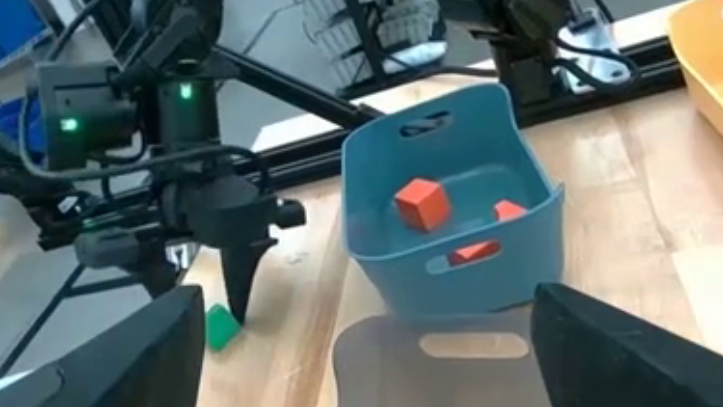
What's the distance to the point at (513, 70) from the camera position (centimetres)? Return JSON.
=> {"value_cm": 58.1}
What's the distance to the point at (515, 47) from the camera position (centimetres)? Return JSON.
=> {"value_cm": 57.1}
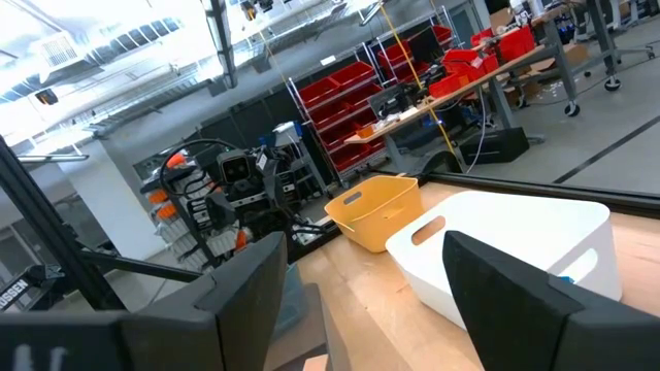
What's the distance to the point at (427, 260) from the camera position (centimetres)? Return JSON.
=> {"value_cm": 42.0}
What's the distance to the point at (365, 329) from the camera position (centimetres)? Return JSON.
=> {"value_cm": 40.1}
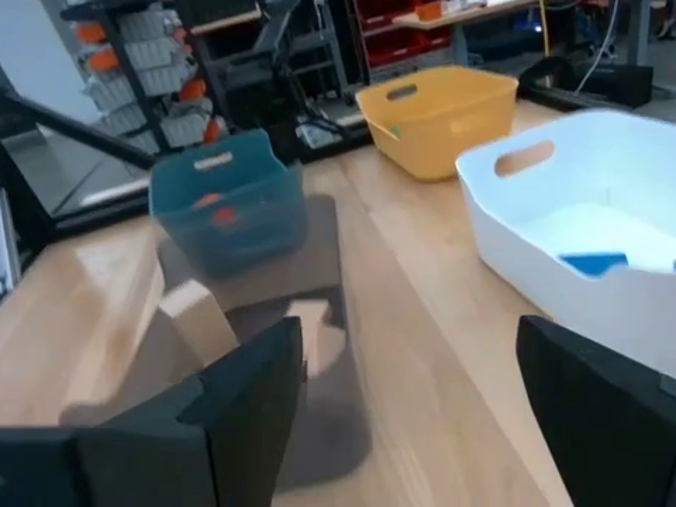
What's the distance to the point at (19, 266) from the camera position (centimetres)? Return JSON.
=> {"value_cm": 57.0}
What's the distance to the point at (109, 88) from the camera position (centimetres)? Return JSON.
=> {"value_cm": 250.4}
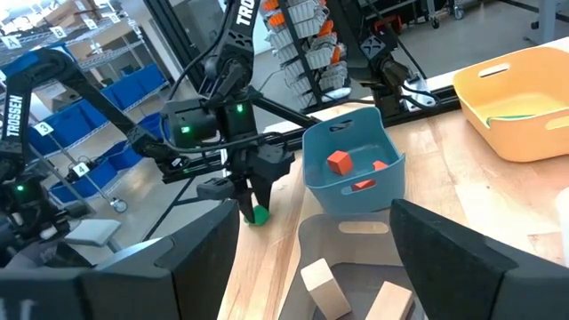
What's the distance to the point at (316, 74) from the camera position (centimetres)? Return JSON.
=> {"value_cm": 278.6}
What's the distance to the point at (478, 29) from the camera position (centimetres)? Return JSON.
=> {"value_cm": 286.5}
